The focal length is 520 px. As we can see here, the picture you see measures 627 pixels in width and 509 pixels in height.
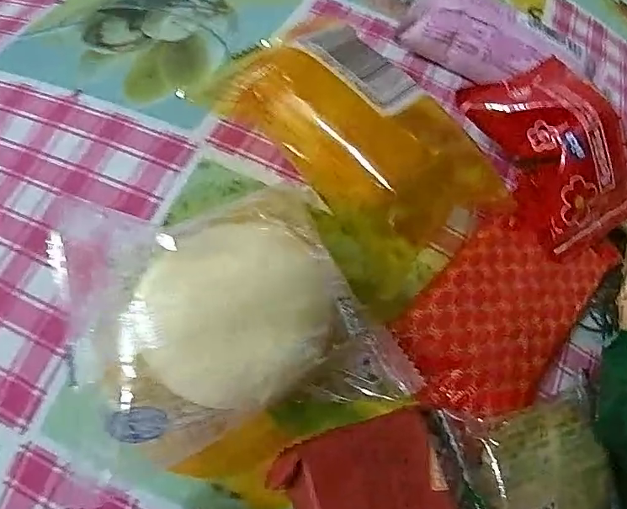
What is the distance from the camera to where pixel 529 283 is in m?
0.186

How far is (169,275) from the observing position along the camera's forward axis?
12.4 centimetres

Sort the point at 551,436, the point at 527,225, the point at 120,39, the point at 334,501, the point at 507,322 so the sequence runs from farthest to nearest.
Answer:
1. the point at 120,39
2. the point at 527,225
3. the point at 507,322
4. the point at 551,436
5. the point at 334,501

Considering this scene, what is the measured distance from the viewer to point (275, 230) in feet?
0.475

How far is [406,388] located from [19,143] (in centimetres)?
17.4

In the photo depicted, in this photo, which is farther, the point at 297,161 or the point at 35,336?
the point at 297,161

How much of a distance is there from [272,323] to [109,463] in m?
0.068

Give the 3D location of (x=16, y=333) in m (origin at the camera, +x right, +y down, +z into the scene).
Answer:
(-0.098, 0.022, 0.150)

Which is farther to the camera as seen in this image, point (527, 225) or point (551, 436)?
point (527, 225)

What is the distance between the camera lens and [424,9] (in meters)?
0.232

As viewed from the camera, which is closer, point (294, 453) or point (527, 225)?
point (294, 453)

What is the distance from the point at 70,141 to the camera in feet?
0.615

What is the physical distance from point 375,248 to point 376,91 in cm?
5.6

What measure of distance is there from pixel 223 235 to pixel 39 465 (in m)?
0.090

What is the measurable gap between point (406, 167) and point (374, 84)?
3.1 cm

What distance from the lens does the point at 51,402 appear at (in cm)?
14.3

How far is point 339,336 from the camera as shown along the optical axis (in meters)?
0.135

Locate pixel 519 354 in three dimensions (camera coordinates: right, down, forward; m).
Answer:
(0.075, 0.033, 0.174)

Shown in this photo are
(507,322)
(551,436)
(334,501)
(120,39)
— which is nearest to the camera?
(334,501)

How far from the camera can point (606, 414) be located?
0.148 meters

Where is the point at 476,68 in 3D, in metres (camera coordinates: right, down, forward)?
(0.079, -0.093, 0.232)

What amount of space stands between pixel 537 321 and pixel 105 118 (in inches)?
7.27

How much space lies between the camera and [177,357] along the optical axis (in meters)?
0.119
